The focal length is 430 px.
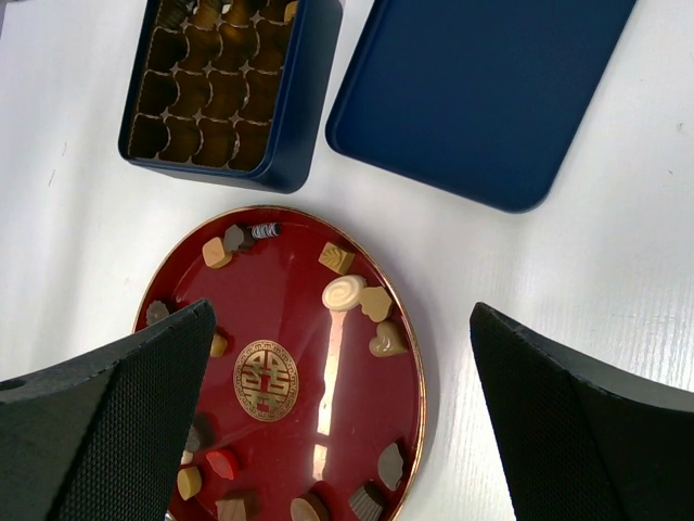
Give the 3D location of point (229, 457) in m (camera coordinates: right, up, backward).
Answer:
(-0.105, -0.174, -0.372)

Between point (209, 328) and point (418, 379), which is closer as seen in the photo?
point (209, 328)

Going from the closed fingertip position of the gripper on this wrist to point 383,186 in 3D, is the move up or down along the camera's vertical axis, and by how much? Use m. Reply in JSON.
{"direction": "up", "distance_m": 0.078}

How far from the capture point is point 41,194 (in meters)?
0.558

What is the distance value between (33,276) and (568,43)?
646mm

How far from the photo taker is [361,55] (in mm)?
362

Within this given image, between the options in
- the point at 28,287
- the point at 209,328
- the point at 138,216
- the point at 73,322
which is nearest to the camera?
the point at 209,328

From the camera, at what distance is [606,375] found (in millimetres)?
85

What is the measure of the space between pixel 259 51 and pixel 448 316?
27.1 centimetres

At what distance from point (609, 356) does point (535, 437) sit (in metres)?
0.208

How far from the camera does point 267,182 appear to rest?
1.139ft

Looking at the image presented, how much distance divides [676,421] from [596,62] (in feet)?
0.989

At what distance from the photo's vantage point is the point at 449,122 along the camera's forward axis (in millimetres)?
325

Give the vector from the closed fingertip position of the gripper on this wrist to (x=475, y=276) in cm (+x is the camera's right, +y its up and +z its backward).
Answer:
(9.4, 0.6, -15.7)

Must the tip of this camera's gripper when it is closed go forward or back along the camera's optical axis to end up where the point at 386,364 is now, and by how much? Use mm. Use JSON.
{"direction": "forward", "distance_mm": 174}

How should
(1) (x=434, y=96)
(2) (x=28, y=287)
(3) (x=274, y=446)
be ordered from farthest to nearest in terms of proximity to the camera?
(2) (x=28, y=287) → (3) (x=274, y=446) → (1) (x=434, y=96)

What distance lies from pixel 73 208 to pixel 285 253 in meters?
0.330

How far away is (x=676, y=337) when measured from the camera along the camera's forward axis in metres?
0.252

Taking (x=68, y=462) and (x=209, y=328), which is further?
(x=209, y=328)

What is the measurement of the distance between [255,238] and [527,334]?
30.5 centimetres

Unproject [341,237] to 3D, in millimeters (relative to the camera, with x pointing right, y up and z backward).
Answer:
(-6, 18, -333)

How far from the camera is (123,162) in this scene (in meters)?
0.490

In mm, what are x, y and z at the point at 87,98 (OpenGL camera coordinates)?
(-331, 205, -533)

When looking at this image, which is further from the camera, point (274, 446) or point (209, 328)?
point (274, 446)

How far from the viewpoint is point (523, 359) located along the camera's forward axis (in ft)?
0.344

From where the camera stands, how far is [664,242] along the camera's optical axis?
0.849ft

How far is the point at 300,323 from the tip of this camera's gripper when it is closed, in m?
0.219
